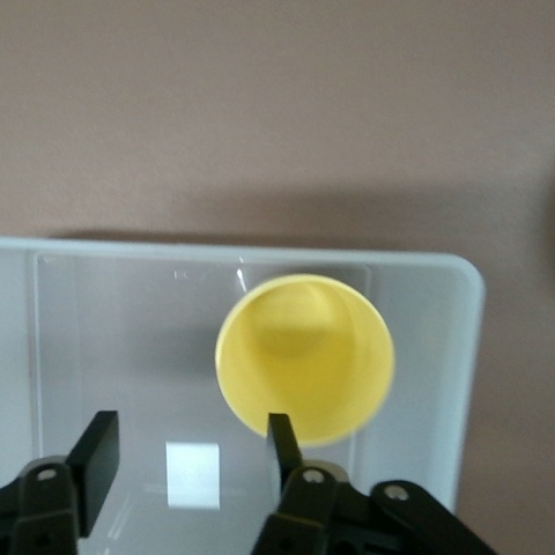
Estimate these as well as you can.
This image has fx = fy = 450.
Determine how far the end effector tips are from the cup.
13.1 centimeters
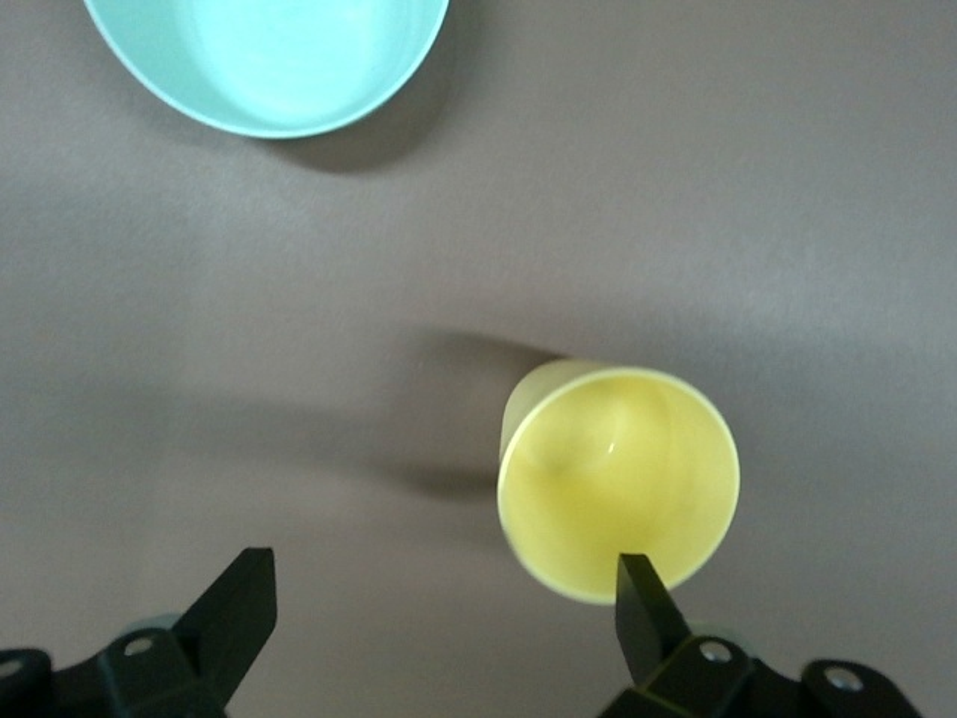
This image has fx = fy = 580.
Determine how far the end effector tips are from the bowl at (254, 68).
20.5 centimeters
